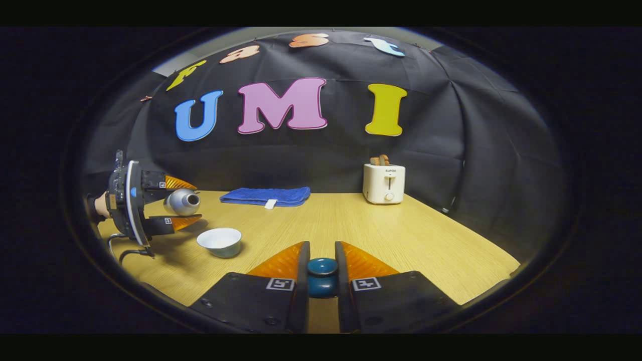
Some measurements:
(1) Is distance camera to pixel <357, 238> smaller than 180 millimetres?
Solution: No.
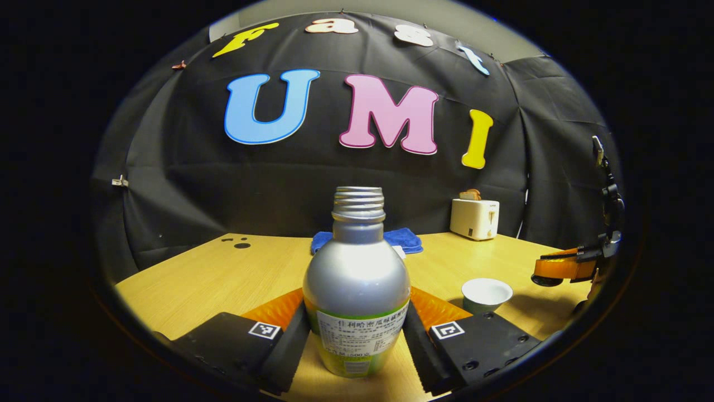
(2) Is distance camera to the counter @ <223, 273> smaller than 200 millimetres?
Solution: No.
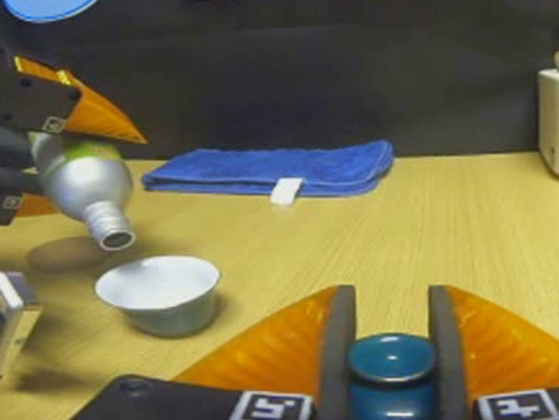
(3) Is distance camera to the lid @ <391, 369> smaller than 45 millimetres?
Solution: No.
